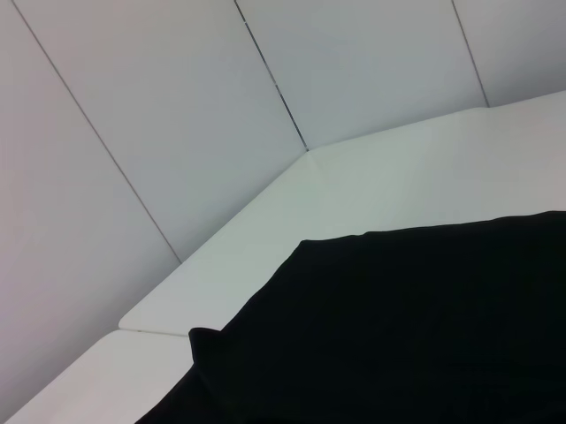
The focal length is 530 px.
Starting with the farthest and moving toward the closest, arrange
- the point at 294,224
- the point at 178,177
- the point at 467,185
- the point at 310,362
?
the point at 178,177 → the point at 294,224 → the point at 467,185 → the point at 310,362

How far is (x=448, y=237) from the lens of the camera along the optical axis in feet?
1.97

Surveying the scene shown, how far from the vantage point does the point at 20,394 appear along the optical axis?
32.09 inches

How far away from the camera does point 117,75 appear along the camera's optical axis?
917 mm

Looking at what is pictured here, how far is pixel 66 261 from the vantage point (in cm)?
86.4

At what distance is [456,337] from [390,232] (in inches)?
9.15

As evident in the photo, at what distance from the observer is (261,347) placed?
58.5 cm

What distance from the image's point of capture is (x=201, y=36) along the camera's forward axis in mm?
1022

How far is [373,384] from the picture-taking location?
45.5 centimetres

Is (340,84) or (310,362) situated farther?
(340,84)

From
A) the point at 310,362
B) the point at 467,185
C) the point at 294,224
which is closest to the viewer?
the point at 310,362

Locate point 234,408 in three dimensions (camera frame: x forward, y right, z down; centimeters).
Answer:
(51.3, -5.1, 18.6)

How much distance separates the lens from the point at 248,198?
1.10 metres

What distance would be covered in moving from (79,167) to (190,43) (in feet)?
1.04

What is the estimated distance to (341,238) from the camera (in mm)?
727

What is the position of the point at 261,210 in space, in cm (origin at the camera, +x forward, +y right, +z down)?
(99.0, -5.0, -0.5)

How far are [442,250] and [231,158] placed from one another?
58.0 centimetres

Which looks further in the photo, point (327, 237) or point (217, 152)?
point (217, 152)

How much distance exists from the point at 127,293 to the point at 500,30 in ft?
2.46

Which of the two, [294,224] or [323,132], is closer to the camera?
[294,224]

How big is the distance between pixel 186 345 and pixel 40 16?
0.56m

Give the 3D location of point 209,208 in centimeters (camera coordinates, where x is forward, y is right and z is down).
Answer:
(103.9, -15.4, -1.1)

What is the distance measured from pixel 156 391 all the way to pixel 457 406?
0.36 metres
